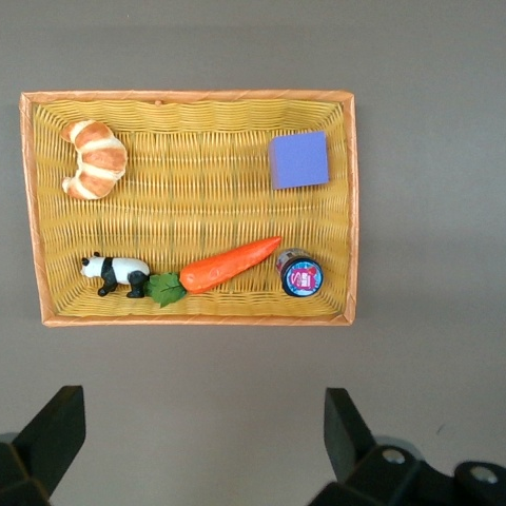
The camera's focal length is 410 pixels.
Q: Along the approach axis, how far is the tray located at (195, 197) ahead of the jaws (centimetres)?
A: 39.5
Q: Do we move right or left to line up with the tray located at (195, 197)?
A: left
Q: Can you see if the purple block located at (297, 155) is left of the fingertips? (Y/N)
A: N
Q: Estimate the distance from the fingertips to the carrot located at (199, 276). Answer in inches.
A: 14.4
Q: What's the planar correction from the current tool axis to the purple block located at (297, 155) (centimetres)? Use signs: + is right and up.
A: (8.9, 15.3)
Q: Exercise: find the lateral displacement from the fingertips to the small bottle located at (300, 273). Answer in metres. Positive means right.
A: 0.092
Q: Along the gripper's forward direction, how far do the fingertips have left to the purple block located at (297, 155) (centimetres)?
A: 32.9
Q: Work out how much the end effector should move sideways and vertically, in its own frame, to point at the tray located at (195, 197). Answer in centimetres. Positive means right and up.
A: (-3.7, 10.8)
